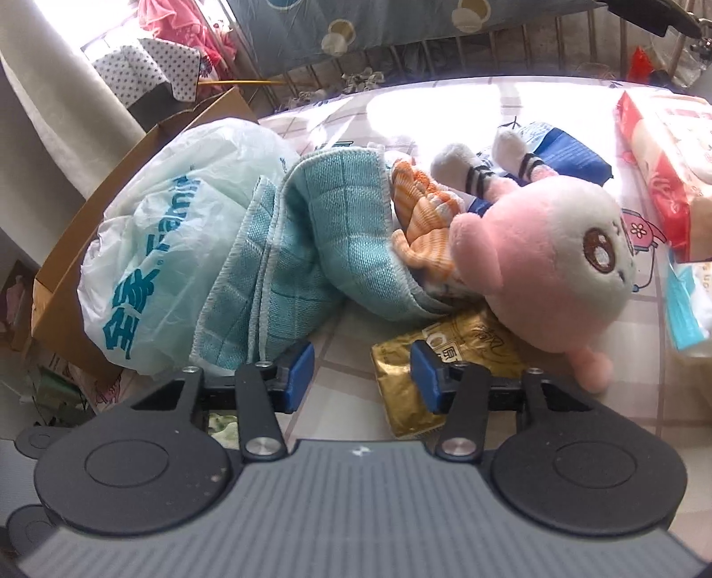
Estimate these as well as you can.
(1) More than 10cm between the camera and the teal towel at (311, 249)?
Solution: yes
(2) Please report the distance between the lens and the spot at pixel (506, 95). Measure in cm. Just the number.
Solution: 31.5
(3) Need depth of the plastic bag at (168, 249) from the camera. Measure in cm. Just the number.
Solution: 15.6
